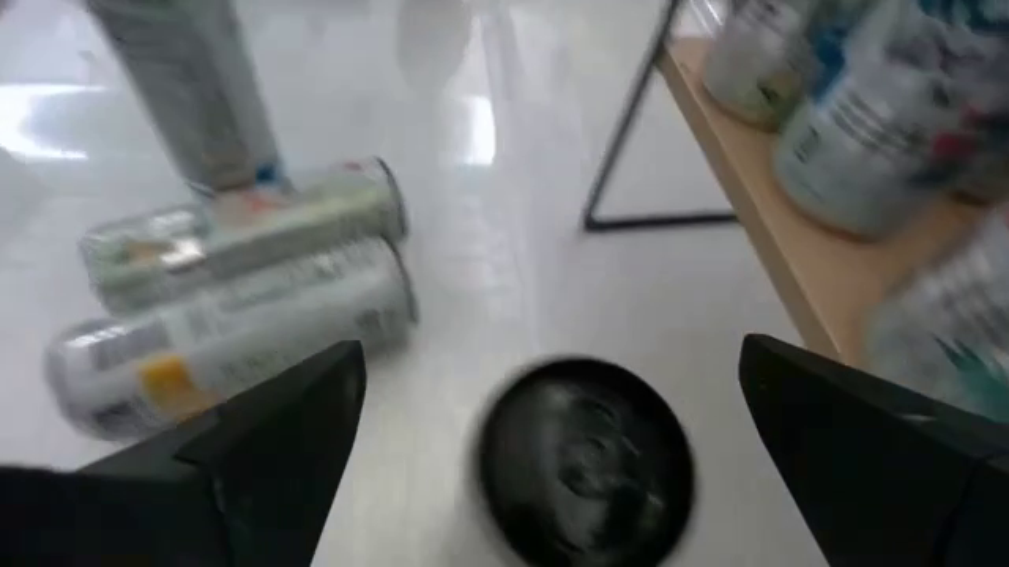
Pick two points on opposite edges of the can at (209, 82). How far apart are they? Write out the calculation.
True size ≈ 5.8 cm
Endpoints: (151, 114), (249, 61)
Apparent size = √((249 - 151)² + (114 - 61)²) = 111 px
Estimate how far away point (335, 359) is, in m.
0.093
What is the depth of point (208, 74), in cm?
24.5
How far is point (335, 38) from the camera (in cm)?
45.3
